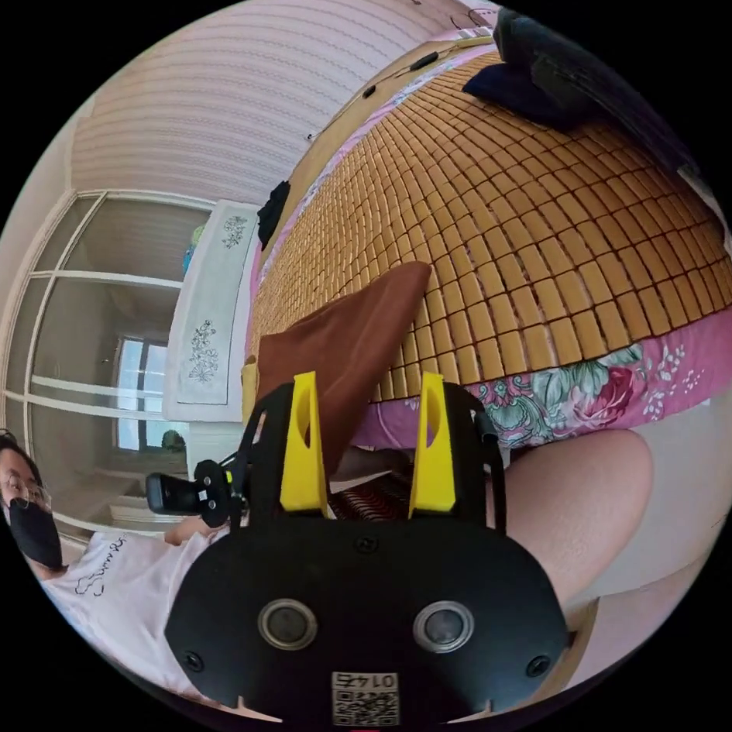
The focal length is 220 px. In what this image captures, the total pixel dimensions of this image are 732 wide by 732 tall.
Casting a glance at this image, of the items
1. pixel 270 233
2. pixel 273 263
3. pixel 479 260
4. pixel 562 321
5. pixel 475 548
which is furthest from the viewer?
pixel 270 233

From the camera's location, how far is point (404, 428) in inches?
11.89

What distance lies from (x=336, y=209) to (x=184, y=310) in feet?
4.560

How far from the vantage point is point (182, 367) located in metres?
1.152

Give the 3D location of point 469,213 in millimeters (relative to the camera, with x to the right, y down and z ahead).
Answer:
(134, -201, 225)

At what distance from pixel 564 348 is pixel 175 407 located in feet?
5.682

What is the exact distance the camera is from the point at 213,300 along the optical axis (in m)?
1.347

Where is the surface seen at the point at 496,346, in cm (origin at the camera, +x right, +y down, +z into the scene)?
(13.3, -2.1, 19.7)

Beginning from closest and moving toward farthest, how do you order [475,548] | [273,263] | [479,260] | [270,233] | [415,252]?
[475,548]
[479,260]
[415,252]
[273,263]
[270,233]

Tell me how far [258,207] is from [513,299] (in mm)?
2407

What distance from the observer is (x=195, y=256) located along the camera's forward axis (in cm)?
131.4

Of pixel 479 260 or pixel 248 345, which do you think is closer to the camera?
pixel 479 260

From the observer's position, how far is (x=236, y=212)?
5.014ft

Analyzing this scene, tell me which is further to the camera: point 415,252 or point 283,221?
point 283,221

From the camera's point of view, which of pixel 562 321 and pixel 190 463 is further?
pixel 190 463

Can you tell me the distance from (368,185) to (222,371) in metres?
1.398

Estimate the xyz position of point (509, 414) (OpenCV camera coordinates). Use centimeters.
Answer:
(14.5, 4.9, 18.8)

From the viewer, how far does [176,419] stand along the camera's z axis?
3.537 ft

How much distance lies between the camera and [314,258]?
606 millimetres

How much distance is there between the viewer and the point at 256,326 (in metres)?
1.191

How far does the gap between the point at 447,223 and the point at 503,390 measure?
0.759 feet

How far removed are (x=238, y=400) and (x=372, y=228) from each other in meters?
1.379

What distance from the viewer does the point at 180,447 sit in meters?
1.137
